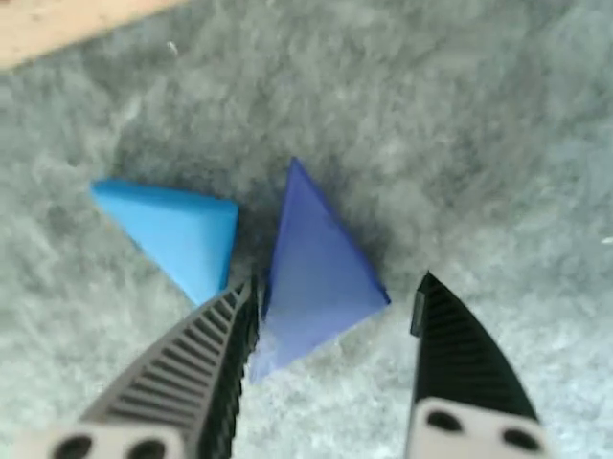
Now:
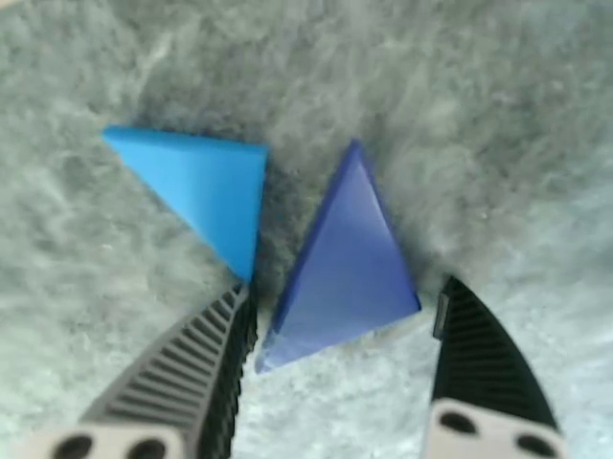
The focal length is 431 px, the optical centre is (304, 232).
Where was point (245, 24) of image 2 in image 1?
[208, 83]
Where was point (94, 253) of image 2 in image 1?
[80, 291]
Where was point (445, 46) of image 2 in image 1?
[390, 92]
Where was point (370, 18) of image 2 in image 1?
[320, 74]
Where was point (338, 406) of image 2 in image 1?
[316, 421]
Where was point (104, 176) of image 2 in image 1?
[86, 221]
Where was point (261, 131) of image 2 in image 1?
[228, 177]
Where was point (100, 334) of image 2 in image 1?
[90, 364]
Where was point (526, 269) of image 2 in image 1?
[479, 286]
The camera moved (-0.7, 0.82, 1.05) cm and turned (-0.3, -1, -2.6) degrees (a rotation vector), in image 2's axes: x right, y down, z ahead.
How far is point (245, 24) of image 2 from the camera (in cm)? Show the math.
Same point in image 1: (208, 83)
Lens distortion: small
Without the rotation = (208, 83) rotated by (0.3, 1, 2.6) degrees = (223, 77)
Shift in y = 77 − 24 = 53 px
Pixels from centre = 77 − 232 = -155 px
Depth = (focal length × move down − pixels from centre × move ahead) / shift = (431 × 0.82 − (-155) × 1.05) / 53 = (353.42 − (-162.75)) / 53 = 516.17 / 53 = 9.7 cm
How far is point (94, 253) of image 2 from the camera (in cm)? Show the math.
Same point in image 1: (80, 291)
Lens distortion: small
Without the rotation = (80, 291) rotated by (0.3, 1, 2.6) degrees = (87, 278)
Shift in y = 278 − 253 = 25 px
Pixels from centre = 278 − 232 = 46 px
Depth = (focal length × move down − pixels from centre × move ahead) / shift = (431 × 0.82 − 46 × 1.05) / 25 = (353.42 − 48.3) / 25 = 305.12 / 25 = 12.2 cm
